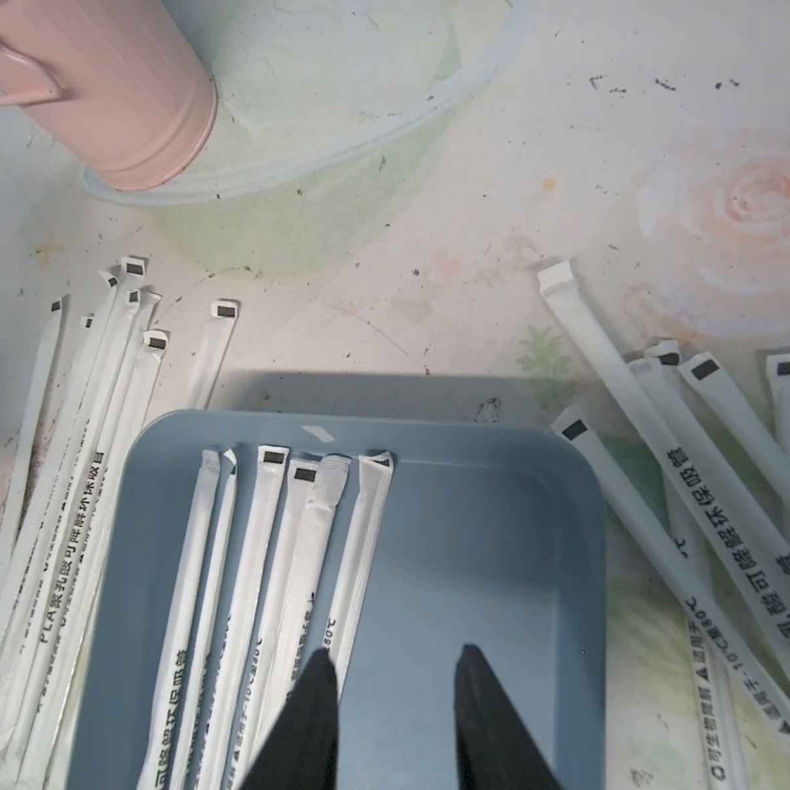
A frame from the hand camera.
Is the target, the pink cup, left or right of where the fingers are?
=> It's left for the pink cup.
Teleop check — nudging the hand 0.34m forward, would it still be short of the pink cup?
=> No
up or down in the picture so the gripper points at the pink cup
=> Shift up, then it points at the pink cup.
